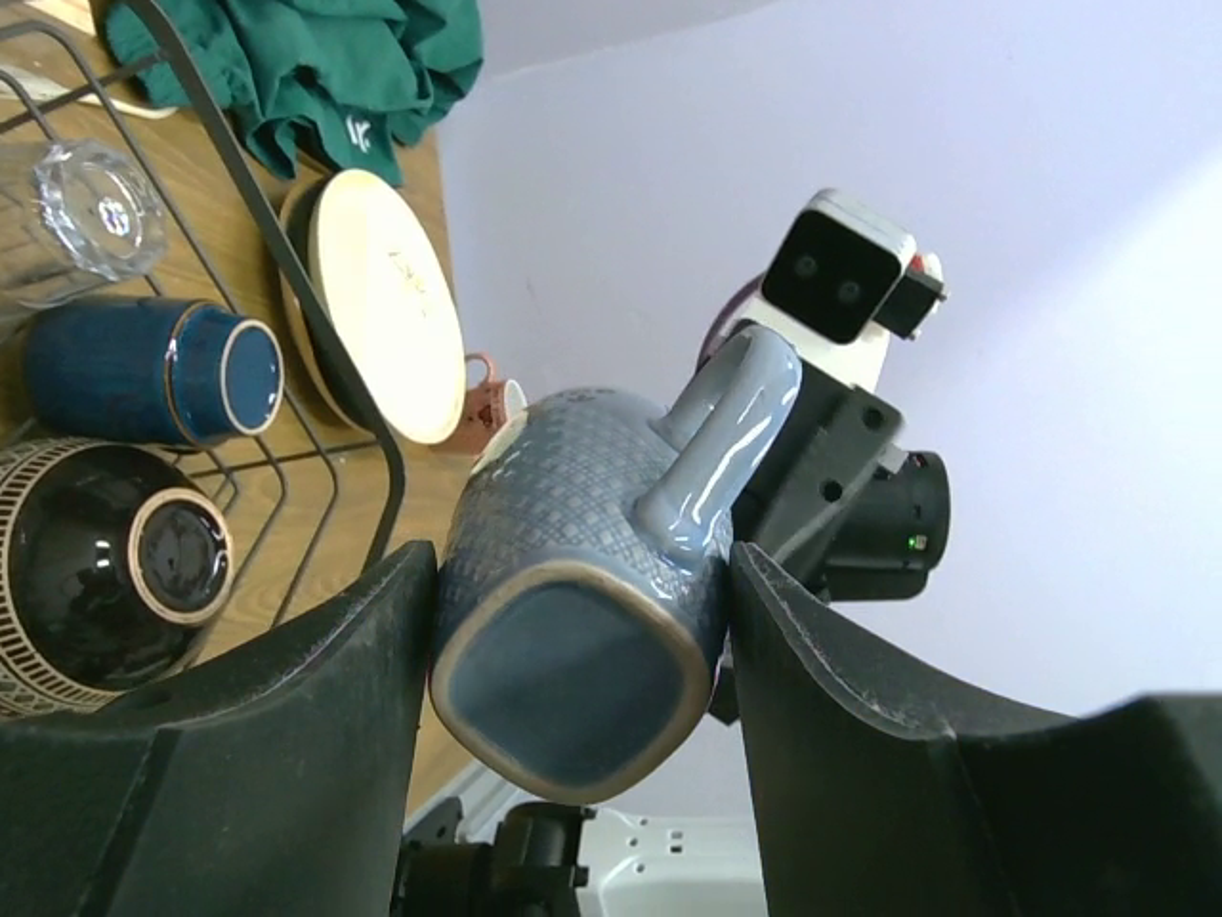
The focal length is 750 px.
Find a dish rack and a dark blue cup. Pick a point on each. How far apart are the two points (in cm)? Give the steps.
Dish rack: pixel (365, 411), depth ≈ 39.5 cm
Dark blue cup: pixel (153, 367), depth ≈ 29.2 cm
Gap across the image ≈ 5.1 cm
Depth gap = 39.5 - 29.2 = 10.3 cm
Total distance = √(gap across the image² + depth gap²) = √(5.1² + 10.3²) = 11.5 cm
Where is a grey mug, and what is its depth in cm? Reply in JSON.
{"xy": [573, 554], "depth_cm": 11.9}
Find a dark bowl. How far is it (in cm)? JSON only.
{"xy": [107, 554], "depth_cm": 26.4}
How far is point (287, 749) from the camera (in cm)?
7.7
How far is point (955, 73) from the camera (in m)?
0.78
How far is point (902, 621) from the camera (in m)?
0.78
